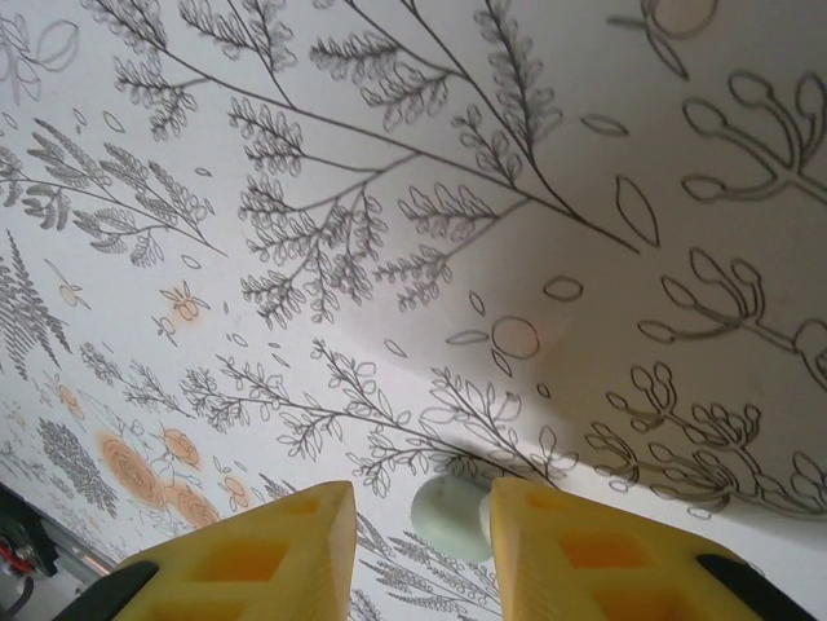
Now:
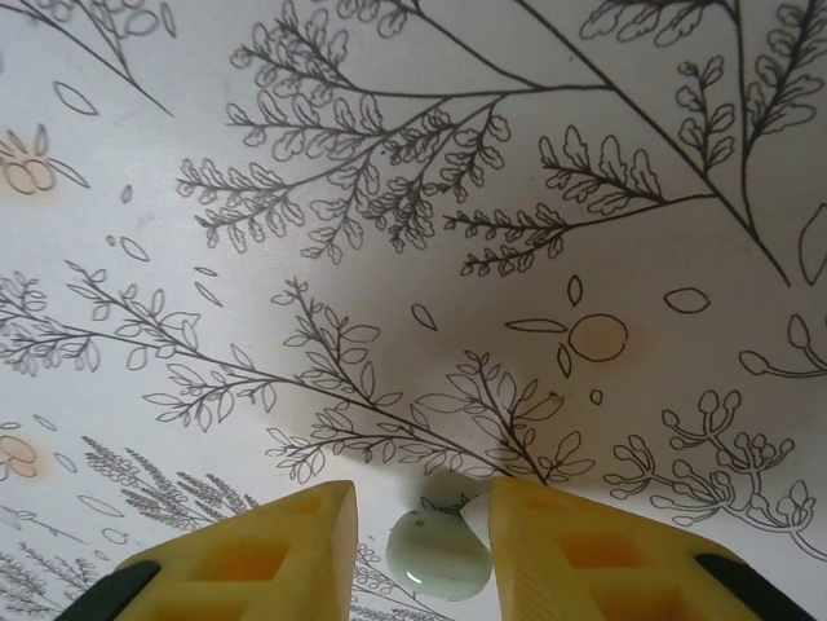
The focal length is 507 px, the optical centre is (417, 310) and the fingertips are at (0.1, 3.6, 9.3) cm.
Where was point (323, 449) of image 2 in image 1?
[383, 466]
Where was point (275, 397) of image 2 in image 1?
[340, 428]
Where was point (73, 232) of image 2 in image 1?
[213, 337]
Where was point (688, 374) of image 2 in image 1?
[606, 355]
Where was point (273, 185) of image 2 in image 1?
[282, 281]
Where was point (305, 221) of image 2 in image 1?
[306, 299]
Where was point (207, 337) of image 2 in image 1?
[290, 389]
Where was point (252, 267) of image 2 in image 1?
[293, 336]
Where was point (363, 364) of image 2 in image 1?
[377, 392]
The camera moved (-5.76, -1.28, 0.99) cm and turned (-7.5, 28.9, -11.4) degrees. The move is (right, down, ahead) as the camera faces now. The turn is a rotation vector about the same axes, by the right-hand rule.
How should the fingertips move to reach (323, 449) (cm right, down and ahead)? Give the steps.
In image 1: (383, 466)
Lens distortion: small
With the camera's turn undone = (383, 466) rotated by (7.5, -28.9, 11.4) degrees = (68, 378)
Disparity in x = 68 - 323 = -255 px
Pixels from centre = 68 - 417 = -349 px
Depth = (focal length × move right - pixels from centre × move ahead) / disparity = (507 × (-5.76) - (-349) × 0.99) / (-255) = (-2920.32 - (-345.51)) / (-255) = -2574.81 / (-255) = 10.1 cm
Right of the camera = (x - centre x) × depth / focal length = (323 - 417) × 10.1 / 507 = -1.9 cm
Down from the camera = (y - centre y) × depth / focal length = (449 - 310) × 10.1 / 507 = 2.8 cm
Offset = (right, down, depth) - fingertips = (-1.9, 2.8, 10.1) - (0.1, 3.6, 9.3) = (-2.0, -0.8, 0.8) cm
Would the fingertips close on that exact spot? maybe
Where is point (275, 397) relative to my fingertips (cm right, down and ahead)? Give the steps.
In image 1: (340, 428)
Lens distortion: small
With the camera's turn undone = (340, 428) rotated by (7.5, -28.9, 11.4) degrees = (12, 328)
Disparity in x = 12 - 275 = -263 px
Pixels from centre = 12 - 417 = -405 px
Depth = (focal length × move right - pixels from centre × move ahead) / disparity = (507 × (-5.76) - (-405) × 0.99) / (-263) = (-2920.32 - (-400.95)) / (-263) = -2519.37 / (-263) = 9.6 cm
Right of the camera = (x - centre x) × depth / focal length = (275 - 417) × 9.6 / 507 = -2.7 cm
Down from the camera = (y - centre y) × depth / focal length = (397 - 310) × 9.6 / 507 = 1.6 cm
Offset = (right, down, depth) - fingertips = (-2.7, 1.6, 9.6) - (0.1, 3.6, 9.3) = (-2.8, -2.0, 0.3) cm
Would the fingertips close on that exact spot? maybe
